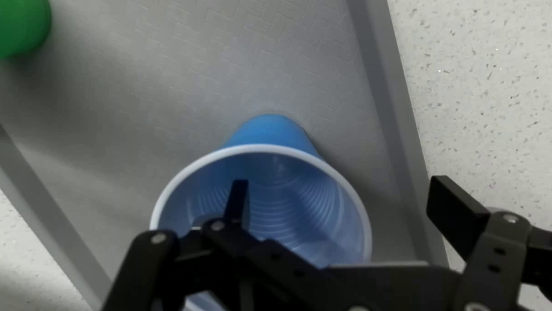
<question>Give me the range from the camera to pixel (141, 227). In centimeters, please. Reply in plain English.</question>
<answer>Pixel (141, 227) has a depth from the camera of 27.3 centimeters.</answer>
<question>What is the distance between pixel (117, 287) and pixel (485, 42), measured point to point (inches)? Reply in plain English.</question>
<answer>From pixel (117, 287) to pixel (485, 42) it is 9.4 inches.</answer>
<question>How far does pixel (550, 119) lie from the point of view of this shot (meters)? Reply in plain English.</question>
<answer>The range from the camera to pixel (550, 119) is 0.229 meters.</answer>
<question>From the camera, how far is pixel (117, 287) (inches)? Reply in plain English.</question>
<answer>Pixel (117, 287) has a depth from the camera of 3.5 inches.</answer>
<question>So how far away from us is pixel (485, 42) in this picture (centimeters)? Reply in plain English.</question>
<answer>Measured from the camera, pixel (485, 42) is 21.2 centimeters away.</answer>
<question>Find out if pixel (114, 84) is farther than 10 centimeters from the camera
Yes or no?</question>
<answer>yes</answer>
